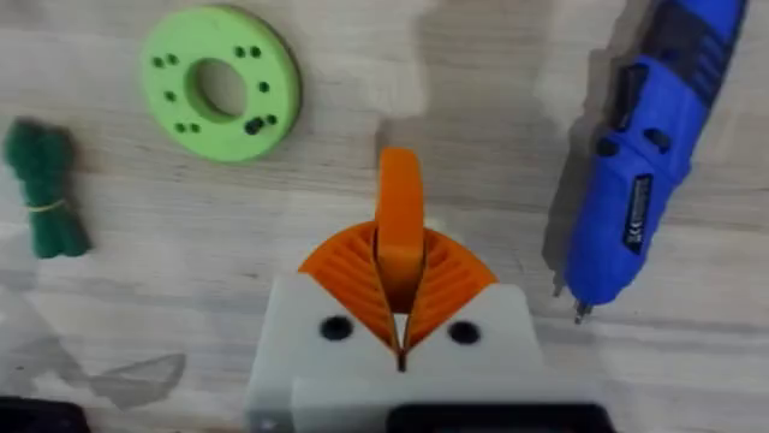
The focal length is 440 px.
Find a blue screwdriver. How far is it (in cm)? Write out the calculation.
Pixel: (671, 82)
Opposite edges: (601, 138), (688, 171)
Span in the image = √((688 - 601)² + (171 - 138)²) = 93 px
Physical span ≈ 5.0 cm
Distance from the camera = focal length × physical span / span in the image = 440 × 5.0 / 93 = 23.7 cm
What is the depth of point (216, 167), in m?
0.299
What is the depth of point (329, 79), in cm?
26.7
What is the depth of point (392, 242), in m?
0.175
